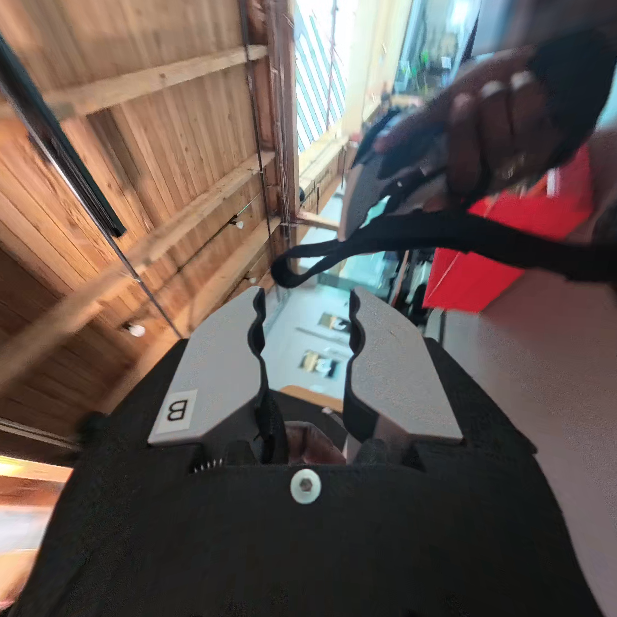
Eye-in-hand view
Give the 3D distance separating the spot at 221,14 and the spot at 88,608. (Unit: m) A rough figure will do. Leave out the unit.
4.40
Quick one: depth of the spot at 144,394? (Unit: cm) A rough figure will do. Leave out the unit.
7
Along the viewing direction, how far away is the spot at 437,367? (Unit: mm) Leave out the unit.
80
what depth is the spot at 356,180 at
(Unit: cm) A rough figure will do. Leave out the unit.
17
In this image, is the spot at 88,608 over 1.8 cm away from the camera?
Yes
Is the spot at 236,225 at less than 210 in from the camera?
Yes
